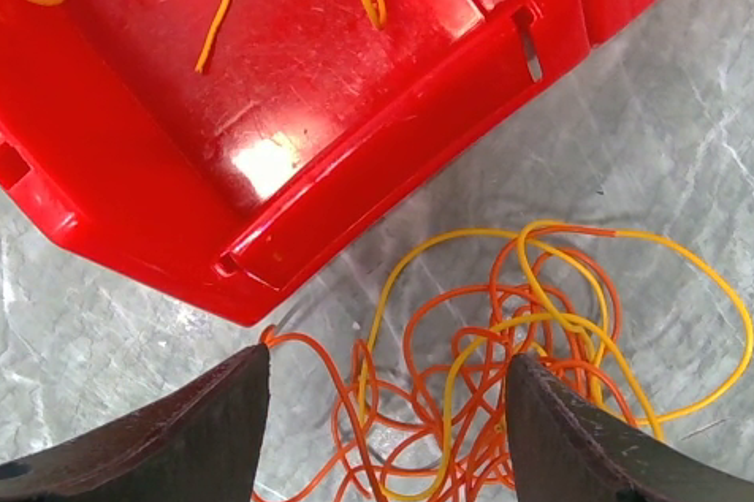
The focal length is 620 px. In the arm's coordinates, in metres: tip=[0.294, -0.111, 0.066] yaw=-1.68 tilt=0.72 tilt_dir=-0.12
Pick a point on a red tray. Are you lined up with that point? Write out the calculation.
Red tray: pixel (214, 186)
Where the gripper would land if lowered straight down: (393, 317)
Offset right in the image ≈ -0.056 m
Offset up in the image ≈ 0.043 m
Image right, in the arm's axes = (cos(yaw), sin(yaw)) = (cos(-1.68), sin(-1.68)) = (-0.109, -0.994)
Image up, in the arm's axes = (-sin(yaw), cos(yaw)) = (0.994, -0.109)
Move = offset right × image right + offset up × image up = -0.056 × (-0.109, -0.994) + 0.043 × (0.994, -0.109) = (0.049, 0.051) m
New position = tip + move = (0.294, -0.111) + (0.049, 0.051) = (0.343, -0.060) m
Length of the move = √(0.049² + 0.051²) = 0.071 m
Lined up (within 0.02 m)? 0.071 ≥ 0.02, so no
